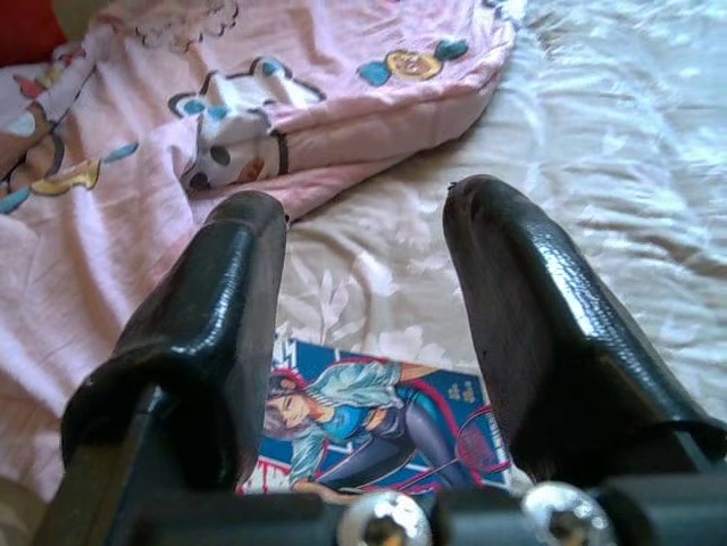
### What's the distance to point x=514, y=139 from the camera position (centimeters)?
53.5 cm

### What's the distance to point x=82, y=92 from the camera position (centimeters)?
58.9 cm

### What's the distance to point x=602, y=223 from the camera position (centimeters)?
45.7 cm

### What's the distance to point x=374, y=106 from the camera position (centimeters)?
47.1 cm

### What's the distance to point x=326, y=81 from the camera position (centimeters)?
58.9 cm

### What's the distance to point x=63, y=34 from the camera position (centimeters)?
70.6 cm

